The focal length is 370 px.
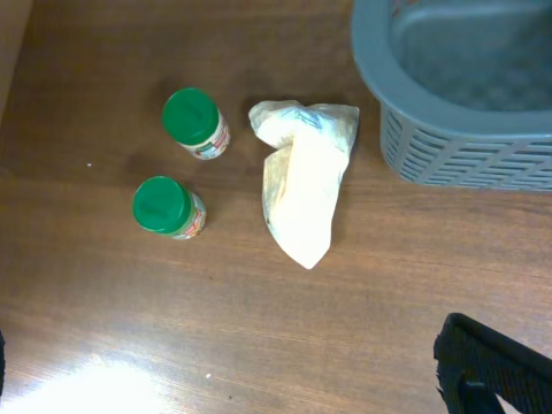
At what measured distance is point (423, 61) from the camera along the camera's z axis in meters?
0.478

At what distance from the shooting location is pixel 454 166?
12.82 inches

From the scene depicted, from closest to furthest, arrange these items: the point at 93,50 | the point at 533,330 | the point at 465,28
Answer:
the point at 533,330 → the point at 465,28 → the point at 93,50

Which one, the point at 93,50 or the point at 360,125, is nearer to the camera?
the point at 360,125

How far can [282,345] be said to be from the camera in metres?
0.450

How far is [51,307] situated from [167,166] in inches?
10.35

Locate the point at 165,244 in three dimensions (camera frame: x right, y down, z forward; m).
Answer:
(-0.152, 0.051, 0.500)

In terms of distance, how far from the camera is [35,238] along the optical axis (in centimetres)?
53.5

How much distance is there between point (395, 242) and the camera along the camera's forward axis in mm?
455

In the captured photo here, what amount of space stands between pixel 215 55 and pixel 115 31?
0.619ft

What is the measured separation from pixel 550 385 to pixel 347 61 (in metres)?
0.502

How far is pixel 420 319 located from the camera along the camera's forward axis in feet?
1.421

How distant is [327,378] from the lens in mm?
435

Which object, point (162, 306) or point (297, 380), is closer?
point (297, 380)

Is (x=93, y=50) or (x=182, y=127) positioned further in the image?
(x=93, y=50)

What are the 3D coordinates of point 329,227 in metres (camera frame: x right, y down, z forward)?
(0.062, 0.024, 0.447)

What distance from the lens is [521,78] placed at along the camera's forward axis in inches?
17.81

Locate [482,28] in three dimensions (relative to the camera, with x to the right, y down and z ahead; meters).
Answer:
(0.250, -0.218, 0.473)

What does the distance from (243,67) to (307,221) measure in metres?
0.256

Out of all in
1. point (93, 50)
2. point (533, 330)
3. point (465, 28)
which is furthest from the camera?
point (93, 50)

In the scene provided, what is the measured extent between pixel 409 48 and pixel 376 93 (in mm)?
334

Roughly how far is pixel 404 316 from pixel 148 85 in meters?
0.476

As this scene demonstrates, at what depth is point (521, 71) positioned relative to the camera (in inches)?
17.91
